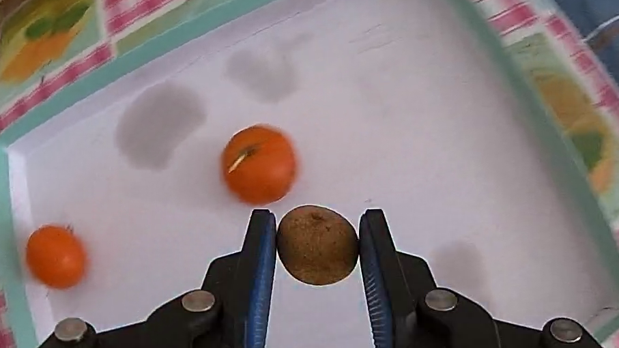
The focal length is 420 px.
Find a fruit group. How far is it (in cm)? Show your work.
Position in the image: (259, 158)
Edge pixels: (246, 128), (271, 202)
Size in pixels = √((271 - 246)² + (202 - 128)²) = 78 px
Real size ≈ 3.2 cm
Depth = focal length · real size / size in pixels = 420 · 3.2 / 78 = 17.2 cm
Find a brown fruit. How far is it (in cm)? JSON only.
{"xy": [316, 241], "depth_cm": 11.0}
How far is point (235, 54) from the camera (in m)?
0.220
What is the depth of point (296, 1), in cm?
21.6
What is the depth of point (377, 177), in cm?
18.4
